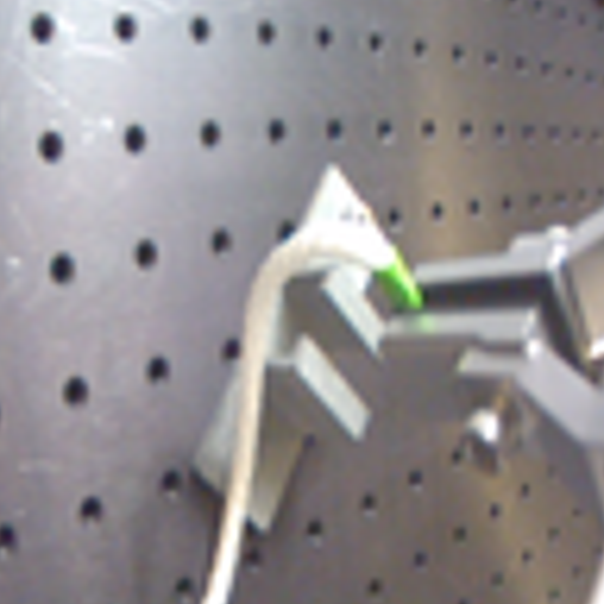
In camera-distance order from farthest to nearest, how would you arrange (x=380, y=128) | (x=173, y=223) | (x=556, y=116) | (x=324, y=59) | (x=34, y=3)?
(x=556, y=116), (x=380, y=128), (x=324, y=59), (x=173, y=223), (x=34, y=3)

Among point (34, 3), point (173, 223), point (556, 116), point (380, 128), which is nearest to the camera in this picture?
point (34, 3)

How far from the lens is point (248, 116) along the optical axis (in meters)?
0.20

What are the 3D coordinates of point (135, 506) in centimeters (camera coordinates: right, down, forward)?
(-4.6, 4.2, 17.6)

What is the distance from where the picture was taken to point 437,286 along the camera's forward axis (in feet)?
0.46

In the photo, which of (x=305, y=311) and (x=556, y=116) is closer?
(x=305, y=311)

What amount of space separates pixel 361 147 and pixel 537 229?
118 mm

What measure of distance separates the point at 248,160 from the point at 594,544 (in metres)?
0.27

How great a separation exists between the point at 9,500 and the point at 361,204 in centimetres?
13.3

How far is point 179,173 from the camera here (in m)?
0.19

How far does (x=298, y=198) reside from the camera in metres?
0.21

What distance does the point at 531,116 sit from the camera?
305 mm

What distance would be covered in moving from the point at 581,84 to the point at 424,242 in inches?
6.29

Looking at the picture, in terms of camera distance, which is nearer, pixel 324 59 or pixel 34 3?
pixel 34 3

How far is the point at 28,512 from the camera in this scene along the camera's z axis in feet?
0.51

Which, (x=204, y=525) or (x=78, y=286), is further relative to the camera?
(x=204, y=525)

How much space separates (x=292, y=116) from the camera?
0.21 metres

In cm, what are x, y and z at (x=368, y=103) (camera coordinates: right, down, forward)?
(2.4, -5.4, 23.5)

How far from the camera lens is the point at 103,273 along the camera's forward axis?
17.2cm

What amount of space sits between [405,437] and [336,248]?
0.13 metres

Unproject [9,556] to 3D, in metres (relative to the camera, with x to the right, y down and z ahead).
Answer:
(-0.075, 0.049, 0.153)

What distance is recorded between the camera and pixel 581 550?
332 mm

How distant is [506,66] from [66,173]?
0.690ft
